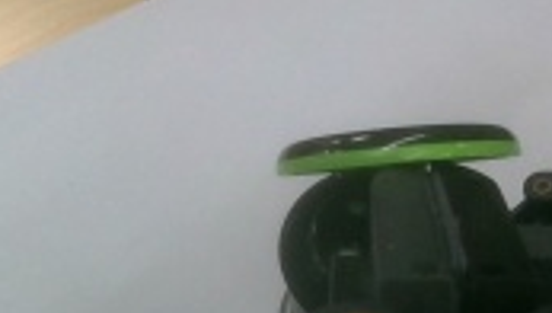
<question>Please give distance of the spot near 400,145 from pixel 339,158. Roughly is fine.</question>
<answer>Roughly 9 millimeters.</answer>
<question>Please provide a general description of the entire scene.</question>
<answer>A dark object, topped by a flat, rounded piece with a bright green edge, appears at the lower right against a plain, pale surface. A patch of light brown, resembling wood, is visible in the upper left corner. The image is somewhat blurry, and the rest of the surface appears empty.</answer>
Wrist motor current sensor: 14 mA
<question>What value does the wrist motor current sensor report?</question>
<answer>The wrist motor current sensor reports 14 mA.</answer>
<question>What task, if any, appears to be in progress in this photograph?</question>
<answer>No clear task is evident.</answer>
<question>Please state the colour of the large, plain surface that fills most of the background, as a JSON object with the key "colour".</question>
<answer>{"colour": "light grey"}</answer>
